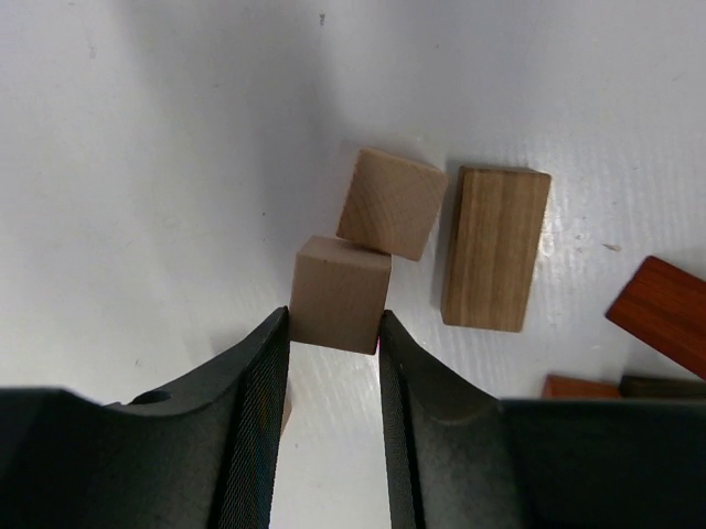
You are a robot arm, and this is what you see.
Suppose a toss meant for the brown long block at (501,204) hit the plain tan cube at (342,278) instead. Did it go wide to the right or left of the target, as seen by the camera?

left

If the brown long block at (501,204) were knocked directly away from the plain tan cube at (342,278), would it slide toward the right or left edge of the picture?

right

